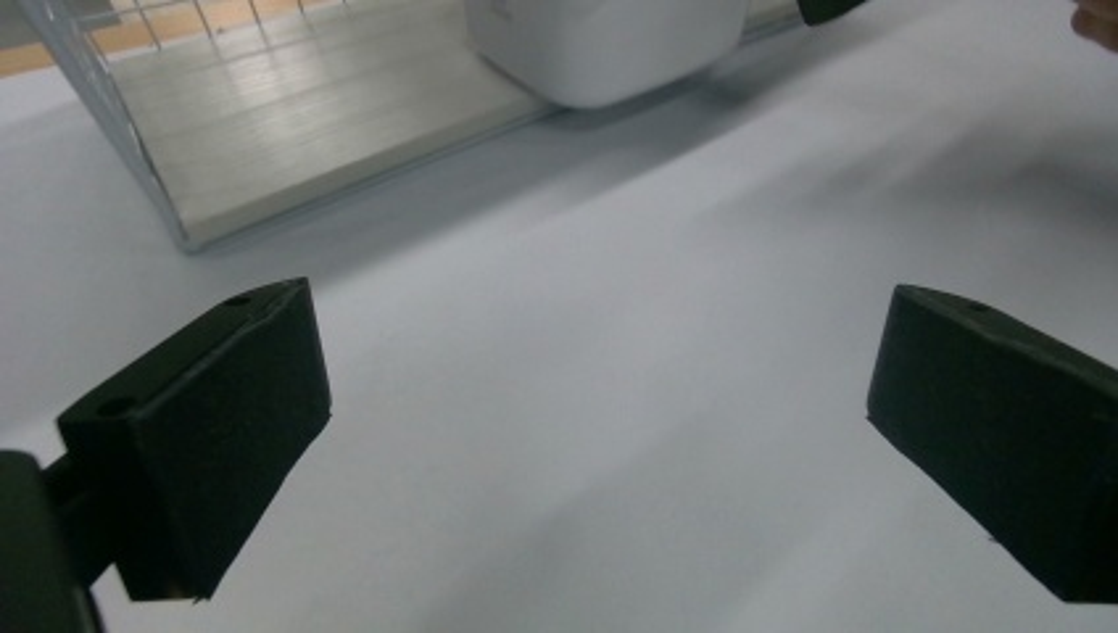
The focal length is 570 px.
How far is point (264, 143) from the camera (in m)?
0.24
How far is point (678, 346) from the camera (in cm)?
19.2
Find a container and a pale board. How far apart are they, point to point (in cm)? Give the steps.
Container: pixel (607, 46), depth ≈ 23.6 cm
Pale board: pixel (304, 120), depth ≈ 25.1 cm
Offset across the image ≈ 13.5 cm
Depth offset = 25.1 - 23.6 = 1.5 cm
Distance = √(offset across the image² + depth offset²) = √(13.5² + 1.5²) = 13.6 cm
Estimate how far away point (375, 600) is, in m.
0.14
